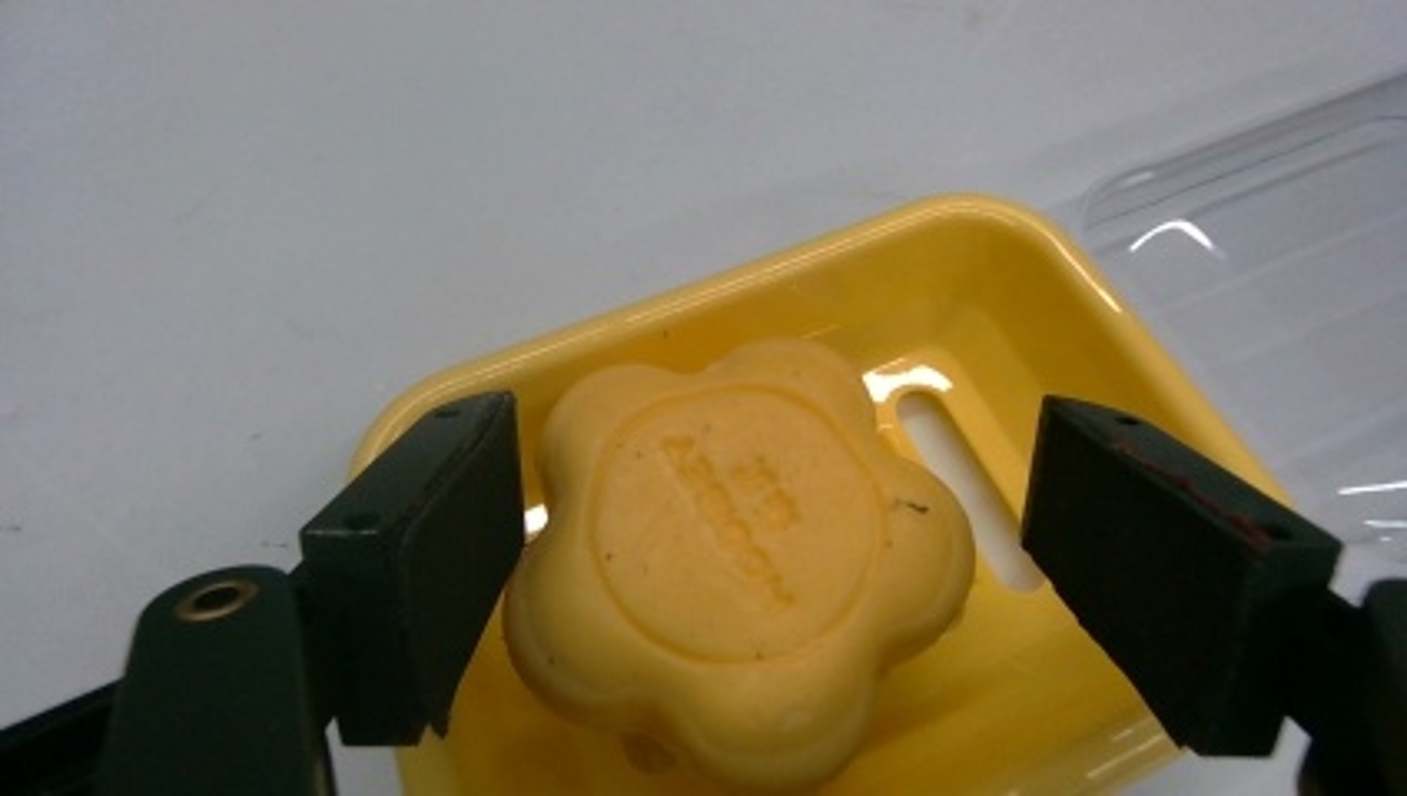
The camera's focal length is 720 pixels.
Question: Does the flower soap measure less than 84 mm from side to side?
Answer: yep

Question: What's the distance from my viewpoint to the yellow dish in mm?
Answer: 136 mm

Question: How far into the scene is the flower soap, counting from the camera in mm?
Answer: 90 mm

